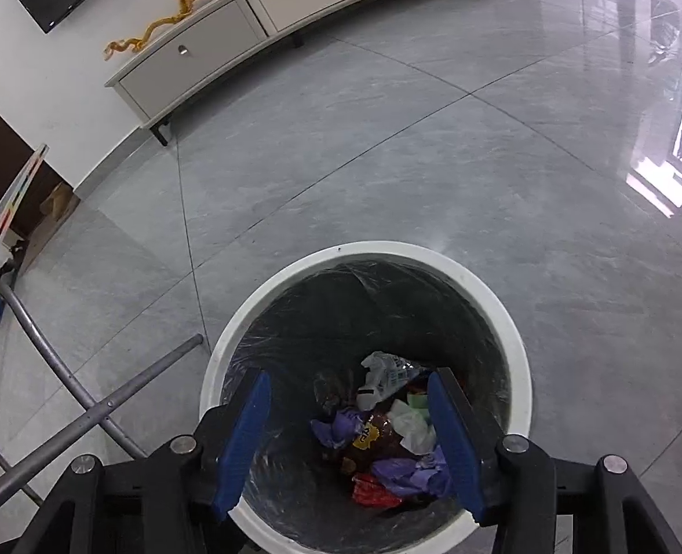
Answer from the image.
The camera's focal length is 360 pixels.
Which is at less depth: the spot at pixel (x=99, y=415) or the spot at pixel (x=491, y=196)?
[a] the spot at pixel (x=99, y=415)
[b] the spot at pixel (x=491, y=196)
a
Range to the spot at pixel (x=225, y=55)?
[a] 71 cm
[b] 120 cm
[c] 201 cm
b
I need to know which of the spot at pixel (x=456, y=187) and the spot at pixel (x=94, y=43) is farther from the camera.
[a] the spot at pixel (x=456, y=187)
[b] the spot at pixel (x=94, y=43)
b
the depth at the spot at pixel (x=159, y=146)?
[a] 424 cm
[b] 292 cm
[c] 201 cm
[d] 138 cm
d
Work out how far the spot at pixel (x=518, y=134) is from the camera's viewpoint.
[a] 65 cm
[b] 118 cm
a
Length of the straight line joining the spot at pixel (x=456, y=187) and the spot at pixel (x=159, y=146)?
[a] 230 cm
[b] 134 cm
b
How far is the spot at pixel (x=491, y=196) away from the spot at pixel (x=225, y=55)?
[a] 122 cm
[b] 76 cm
a
